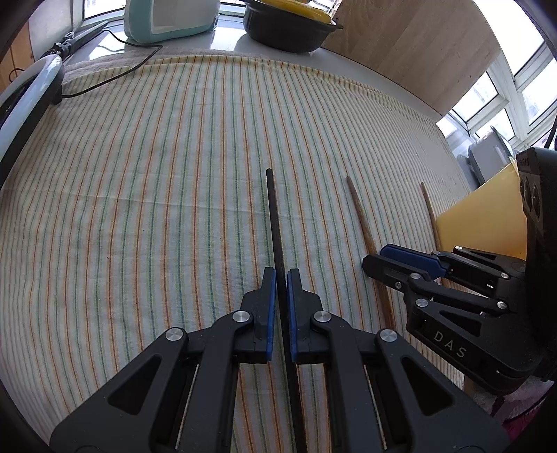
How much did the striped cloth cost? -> I can't tell the cloth's price from a photo.
What's the camera depth reading for the spot at (213, 160) in inches? Reply in plain English. -> Looks like 6.0 inches.
Along the viewing direction, how far away is the spot at (282, 244) in inches? Reply in plain English. -> Its depth is about 5.7 inches.
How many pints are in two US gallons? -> 16 US pints
Distance between the thin black chopstick near (273, 216) and the spot at (370, 123) please
Answer in inches. Reply in plain English. -> About 8.4 inches.
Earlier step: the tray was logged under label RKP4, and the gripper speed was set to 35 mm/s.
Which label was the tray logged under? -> RKP4
How far is the thin black chopstick near (273, 216) from where the picture was taken in inches? Reply in plain English. -> Close to 5.8 inches.
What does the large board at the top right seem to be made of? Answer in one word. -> Wood
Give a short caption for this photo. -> Gripper above sticks on striped cloth
